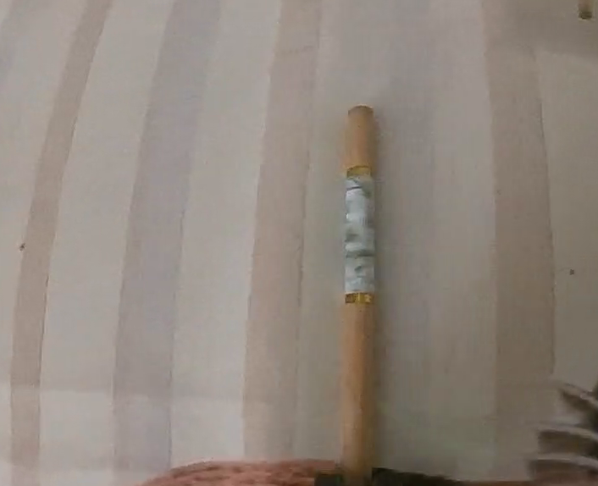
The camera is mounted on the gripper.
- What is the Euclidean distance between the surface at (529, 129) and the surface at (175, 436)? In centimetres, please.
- About 13 centimetres.
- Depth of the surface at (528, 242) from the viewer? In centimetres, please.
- About 13 centimetres.
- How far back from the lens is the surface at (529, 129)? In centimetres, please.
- About 14 centimetres.
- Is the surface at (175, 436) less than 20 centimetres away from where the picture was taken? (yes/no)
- Yes.
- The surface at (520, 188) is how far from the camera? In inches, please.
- About 5 inches.
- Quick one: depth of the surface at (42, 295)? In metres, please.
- About 0.15 metres.
